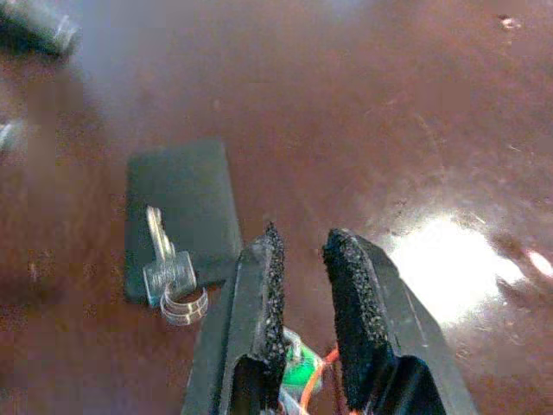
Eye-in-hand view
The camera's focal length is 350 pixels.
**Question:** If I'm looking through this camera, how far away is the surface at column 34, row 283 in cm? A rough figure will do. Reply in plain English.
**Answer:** Close to 18 centimetres.

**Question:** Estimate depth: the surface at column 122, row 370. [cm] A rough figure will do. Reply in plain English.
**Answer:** 15 centimetres.

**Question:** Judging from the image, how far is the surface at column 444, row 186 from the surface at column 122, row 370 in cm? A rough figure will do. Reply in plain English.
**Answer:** About 19 centimetres.

